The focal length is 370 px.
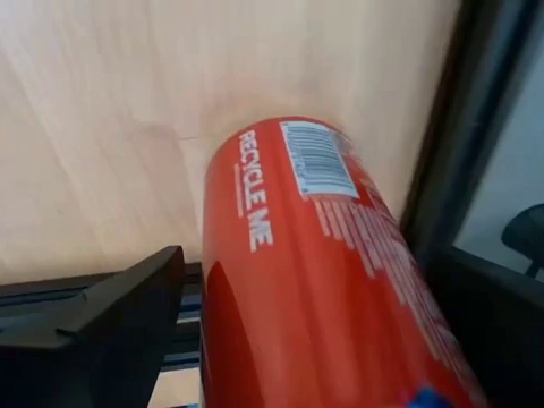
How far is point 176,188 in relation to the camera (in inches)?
6.53

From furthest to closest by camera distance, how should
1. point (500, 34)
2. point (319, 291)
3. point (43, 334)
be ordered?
point (500, 34), point (319, 291), point (43, 334)

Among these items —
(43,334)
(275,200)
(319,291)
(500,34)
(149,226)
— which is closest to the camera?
(43,334)

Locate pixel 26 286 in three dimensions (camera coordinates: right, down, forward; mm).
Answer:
(-128, 43, 189)

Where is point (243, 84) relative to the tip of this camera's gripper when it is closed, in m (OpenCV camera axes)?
(-0.020, -0.064, 0.029)

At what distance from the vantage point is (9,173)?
148 millimetres

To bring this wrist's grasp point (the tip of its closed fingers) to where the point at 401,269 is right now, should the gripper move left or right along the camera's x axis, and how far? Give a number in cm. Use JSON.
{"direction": "right", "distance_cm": 2.3}

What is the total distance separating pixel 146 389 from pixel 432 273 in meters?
0.081

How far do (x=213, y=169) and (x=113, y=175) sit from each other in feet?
0.165

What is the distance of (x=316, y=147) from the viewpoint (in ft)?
0.408

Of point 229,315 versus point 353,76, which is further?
point 353,76

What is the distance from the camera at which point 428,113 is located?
15.7 centimetres

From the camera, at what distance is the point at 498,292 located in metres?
0.078

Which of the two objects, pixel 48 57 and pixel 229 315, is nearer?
pixel 229 315

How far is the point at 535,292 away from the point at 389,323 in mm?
29

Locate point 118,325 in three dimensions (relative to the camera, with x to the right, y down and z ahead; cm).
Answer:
(-3.0, 2.4, 7.2)

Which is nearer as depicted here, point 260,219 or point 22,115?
point 260,219

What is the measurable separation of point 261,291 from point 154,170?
0.094m

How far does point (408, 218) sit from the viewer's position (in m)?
0.197

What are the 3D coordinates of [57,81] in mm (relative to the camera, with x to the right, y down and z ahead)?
(-75, -43, 128)

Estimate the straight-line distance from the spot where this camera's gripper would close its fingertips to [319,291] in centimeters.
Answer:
2.8

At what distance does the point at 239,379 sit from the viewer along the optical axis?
76 mm

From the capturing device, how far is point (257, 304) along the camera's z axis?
84 mm

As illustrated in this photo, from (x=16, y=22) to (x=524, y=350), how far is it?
163 millimetres

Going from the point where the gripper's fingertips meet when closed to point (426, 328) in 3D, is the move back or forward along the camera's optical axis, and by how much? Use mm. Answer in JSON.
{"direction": "back", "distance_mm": 29}

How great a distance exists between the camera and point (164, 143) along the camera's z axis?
15.0 cm

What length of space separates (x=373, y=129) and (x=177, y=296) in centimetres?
10.7
